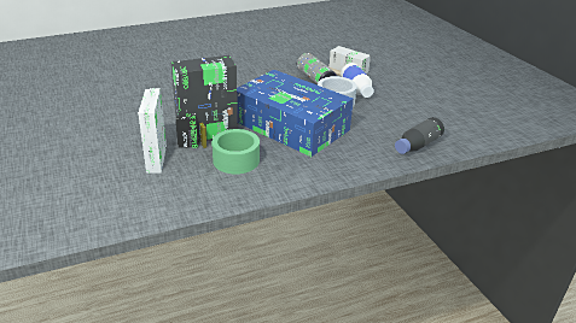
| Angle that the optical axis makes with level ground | 34° |
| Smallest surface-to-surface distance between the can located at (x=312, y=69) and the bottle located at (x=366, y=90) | 2.1 centimetres |
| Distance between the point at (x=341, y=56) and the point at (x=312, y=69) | 11.8 centimetres |
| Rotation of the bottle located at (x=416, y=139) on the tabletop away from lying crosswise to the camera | 44° |
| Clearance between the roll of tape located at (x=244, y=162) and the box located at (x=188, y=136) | 4.8 centimetres |
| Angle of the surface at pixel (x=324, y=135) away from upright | 0° |
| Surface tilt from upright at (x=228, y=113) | 0° |
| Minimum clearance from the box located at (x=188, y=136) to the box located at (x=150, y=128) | 2.6 centimetres |
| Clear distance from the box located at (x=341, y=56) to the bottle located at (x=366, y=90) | 1.9 centimetres |
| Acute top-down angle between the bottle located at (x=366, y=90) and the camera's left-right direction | 74° |
